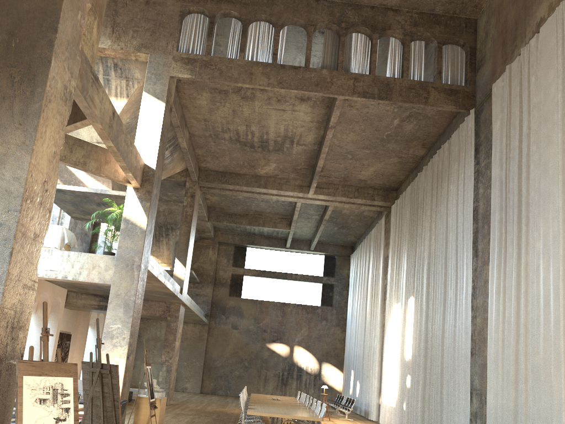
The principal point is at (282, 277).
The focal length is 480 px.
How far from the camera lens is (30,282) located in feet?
16.2

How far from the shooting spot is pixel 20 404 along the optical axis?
14.0 ft

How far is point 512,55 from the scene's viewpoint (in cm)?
1091

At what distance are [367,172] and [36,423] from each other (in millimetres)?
16017

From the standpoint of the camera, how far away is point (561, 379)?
7593mm

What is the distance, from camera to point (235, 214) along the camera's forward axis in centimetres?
2505

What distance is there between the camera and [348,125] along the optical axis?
15156 mm

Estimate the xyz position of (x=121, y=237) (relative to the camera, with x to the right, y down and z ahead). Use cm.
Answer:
(-384, -97, 1159)

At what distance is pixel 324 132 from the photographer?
51.3ft

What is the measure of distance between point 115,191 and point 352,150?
800cm

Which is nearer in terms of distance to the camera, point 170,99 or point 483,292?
point 483,292

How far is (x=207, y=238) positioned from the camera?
28.4 m

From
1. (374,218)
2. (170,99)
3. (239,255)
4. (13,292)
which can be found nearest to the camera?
(13,292)

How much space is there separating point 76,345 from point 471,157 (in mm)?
16642

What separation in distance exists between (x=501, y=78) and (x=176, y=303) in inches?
514

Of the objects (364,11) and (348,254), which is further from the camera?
(348,254)

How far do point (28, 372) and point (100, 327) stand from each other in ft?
62.2

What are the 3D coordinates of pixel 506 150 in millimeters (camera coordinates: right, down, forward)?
(4762, -2686, 10294)

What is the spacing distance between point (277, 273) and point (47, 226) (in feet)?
77.6

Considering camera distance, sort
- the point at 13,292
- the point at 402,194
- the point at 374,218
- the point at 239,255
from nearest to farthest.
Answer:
the point at 13,292 → the point at 402,194 → the point at 374,218 → the point at 239,255

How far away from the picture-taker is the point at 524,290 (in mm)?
8976

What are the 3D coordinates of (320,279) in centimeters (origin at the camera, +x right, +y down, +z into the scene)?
(228, 9, 2882)
